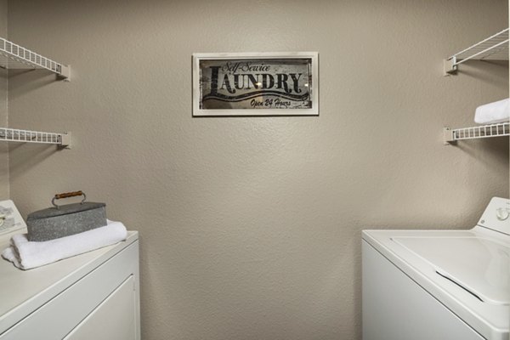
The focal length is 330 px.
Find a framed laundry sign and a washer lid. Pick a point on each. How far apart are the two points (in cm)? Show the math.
Framed laundry sign: pixel (256, 84), depth ≈ 166.0 cm
Washer lid: pixel (467, 263), depth ≈ 115.7 cm
Offset across the image ≈ 107.2 cm
Depth offset = 166.0 - 115.7 = 50.3 cm
Straight-line distance = √(offset across the image² + depth offset²) = √(107.2² + 50.3²) = 118.4 cm
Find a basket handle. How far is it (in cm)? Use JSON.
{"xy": [68, 195], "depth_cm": 139.5}
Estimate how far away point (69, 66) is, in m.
1.667
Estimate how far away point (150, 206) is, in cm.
167.4
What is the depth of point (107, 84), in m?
1.668
